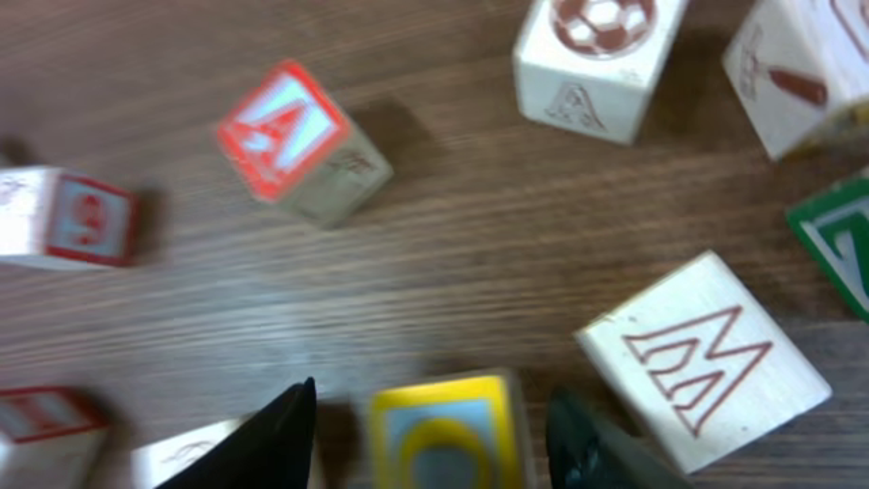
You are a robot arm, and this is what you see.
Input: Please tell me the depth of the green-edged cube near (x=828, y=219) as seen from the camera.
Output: 3.6 inches.
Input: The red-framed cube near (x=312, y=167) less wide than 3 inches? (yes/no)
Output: Yes.
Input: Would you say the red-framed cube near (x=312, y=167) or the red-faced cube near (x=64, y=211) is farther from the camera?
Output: The red-faced cube.
